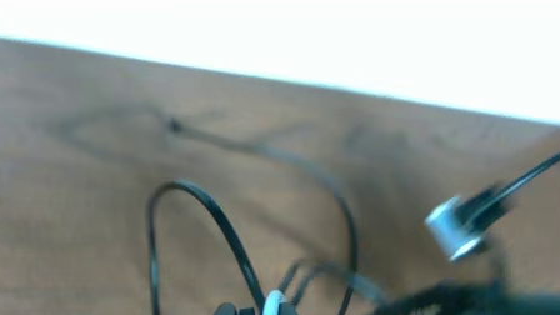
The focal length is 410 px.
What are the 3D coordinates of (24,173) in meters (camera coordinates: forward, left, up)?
(0.332, 0.218, -0.013)

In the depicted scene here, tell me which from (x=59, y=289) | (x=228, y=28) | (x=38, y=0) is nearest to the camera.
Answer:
(x=59, y=289)

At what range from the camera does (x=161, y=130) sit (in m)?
0.41

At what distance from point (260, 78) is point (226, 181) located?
0.16 m

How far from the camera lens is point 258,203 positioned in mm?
424

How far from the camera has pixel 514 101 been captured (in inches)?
28.19

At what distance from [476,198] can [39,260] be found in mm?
338

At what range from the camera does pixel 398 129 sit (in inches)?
23.20

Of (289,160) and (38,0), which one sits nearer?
(38,0)

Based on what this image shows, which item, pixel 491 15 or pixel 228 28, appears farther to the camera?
pixel 491 15

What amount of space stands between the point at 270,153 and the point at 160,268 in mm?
182

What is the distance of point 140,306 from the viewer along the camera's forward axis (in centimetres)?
32.2

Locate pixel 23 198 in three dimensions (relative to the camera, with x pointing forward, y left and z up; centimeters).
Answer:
(32.2, 21.3, -3.4)

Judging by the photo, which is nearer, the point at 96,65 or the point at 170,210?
the point at 170,210

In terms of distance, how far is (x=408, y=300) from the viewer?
1.007 ft

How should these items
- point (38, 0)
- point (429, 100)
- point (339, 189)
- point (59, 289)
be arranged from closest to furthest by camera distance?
point (59, 289) → point (38, 0) → point (339, 189) → point (429, 100)

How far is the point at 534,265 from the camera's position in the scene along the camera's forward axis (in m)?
0.58

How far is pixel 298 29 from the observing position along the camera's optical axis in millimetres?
467

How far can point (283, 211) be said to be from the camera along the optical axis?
1.418 feet

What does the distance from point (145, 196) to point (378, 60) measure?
0.35 m

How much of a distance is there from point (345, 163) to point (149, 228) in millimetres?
256

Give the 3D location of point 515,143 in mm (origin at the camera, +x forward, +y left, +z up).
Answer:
(716, -401, 23)

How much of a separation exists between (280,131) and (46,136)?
249 millimetres
